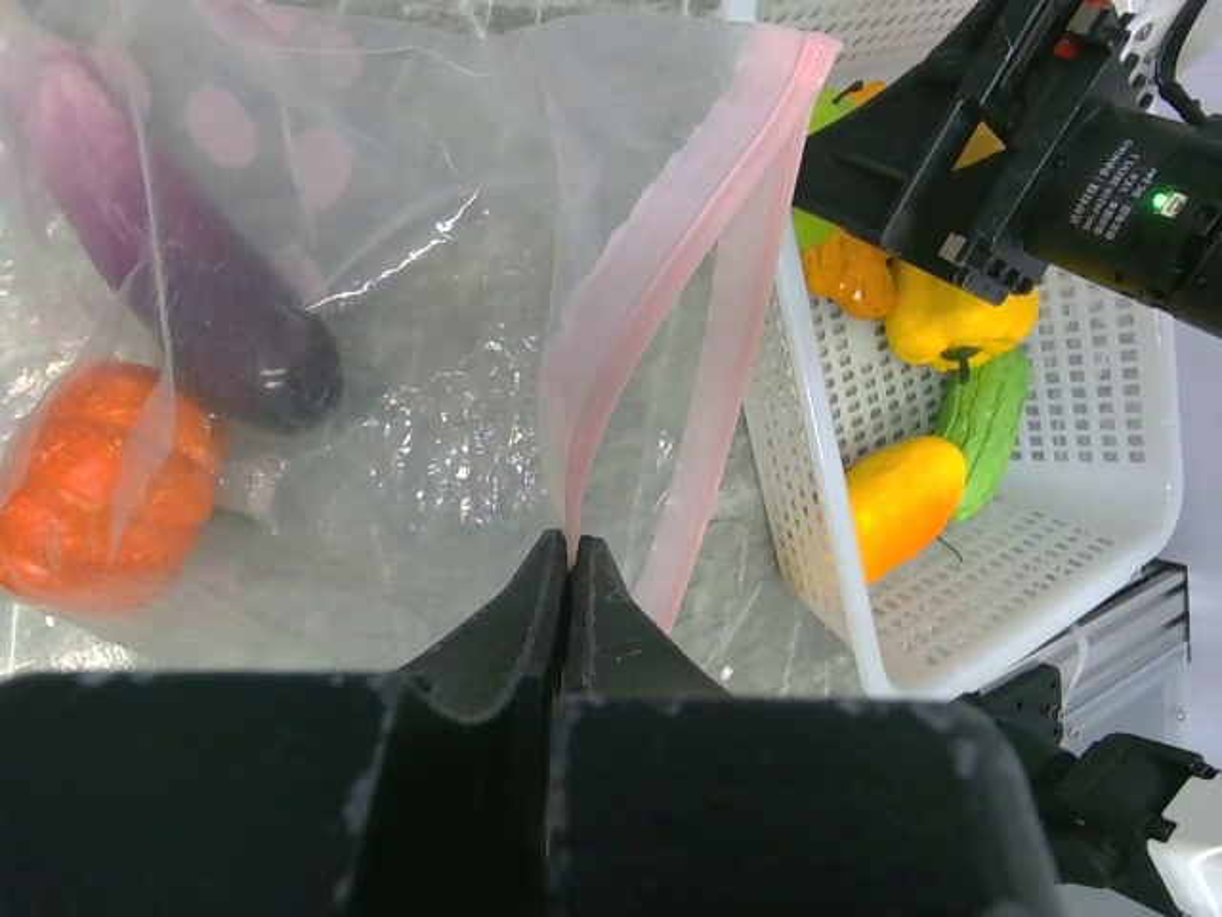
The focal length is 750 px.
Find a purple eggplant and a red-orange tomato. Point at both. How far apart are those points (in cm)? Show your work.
Purple eggplant: pixel (260, 358), depth ≈ 30.7 cm
Red-orange tomato: pixel (107, 491), depth ≈ 26.1 cm
Gap across the image ≈ 6.3 cm
Depth gap = 30.7 - 26.1 = 4.6 cm
Total distance = sqrt(gap across the image^2 + depth gap^2) = sqrt(6.3^2 + 4.6^2) = 7.8 cm
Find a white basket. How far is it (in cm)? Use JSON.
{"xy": [1083, 511], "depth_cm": 47.3}
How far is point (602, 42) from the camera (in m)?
0.354
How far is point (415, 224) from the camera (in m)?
0.340
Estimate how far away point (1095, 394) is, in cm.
45.0
